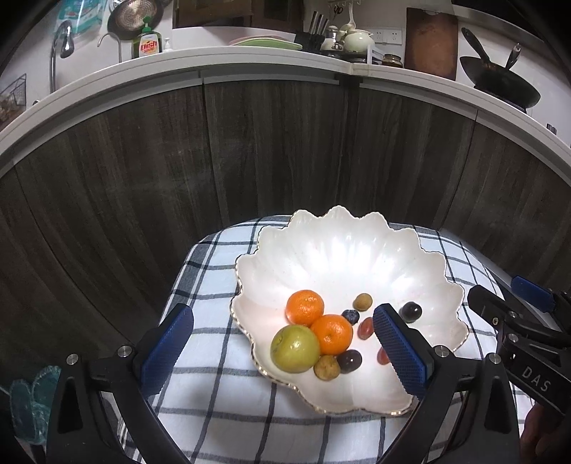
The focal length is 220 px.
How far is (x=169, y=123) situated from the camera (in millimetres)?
314

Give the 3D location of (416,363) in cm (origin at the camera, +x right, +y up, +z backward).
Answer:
(5.0, -4.4, -6.1)

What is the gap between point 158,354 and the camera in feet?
0.22

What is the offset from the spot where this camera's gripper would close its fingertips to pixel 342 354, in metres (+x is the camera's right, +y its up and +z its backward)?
(0.062, -0.080, -0.069)

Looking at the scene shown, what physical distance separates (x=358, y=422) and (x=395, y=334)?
17.1cm

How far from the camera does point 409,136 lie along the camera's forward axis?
0.46 m

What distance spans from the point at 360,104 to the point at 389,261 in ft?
1.61

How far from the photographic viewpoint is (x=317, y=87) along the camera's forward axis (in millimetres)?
463

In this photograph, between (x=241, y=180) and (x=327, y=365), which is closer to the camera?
(x=327, y=365)

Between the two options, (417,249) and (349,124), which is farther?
(349,124)

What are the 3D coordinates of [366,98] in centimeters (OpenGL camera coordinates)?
(24.3, 41.3, -49.4)

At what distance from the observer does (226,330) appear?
0.25m

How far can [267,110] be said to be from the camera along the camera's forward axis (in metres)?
0.42

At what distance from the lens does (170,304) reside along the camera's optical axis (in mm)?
260

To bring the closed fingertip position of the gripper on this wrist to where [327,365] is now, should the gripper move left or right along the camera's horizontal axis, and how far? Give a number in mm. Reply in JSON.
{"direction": "right", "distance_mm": 44}

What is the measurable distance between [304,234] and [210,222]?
0.895 ft

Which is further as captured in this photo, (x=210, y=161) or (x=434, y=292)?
(x=210, y=161)

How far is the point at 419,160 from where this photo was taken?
466mm

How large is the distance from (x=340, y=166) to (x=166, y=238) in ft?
1.91

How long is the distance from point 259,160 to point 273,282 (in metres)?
0.33

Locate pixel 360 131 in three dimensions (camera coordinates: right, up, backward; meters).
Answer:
(0.238, 0.335, -0.569)

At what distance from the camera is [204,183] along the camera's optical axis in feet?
1.42

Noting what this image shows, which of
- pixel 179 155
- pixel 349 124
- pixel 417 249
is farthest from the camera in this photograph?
pixel 349 124

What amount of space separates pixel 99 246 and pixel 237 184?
33.9 centimetres

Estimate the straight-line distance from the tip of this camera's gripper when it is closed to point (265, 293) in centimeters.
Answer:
13.6

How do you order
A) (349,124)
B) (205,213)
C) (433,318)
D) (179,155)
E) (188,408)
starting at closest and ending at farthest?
(188,408) → (433,318) → (179,155) → (205,213) → (349,124)

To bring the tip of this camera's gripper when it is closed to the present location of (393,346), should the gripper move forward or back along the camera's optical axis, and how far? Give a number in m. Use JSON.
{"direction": "back", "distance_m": 0.049}
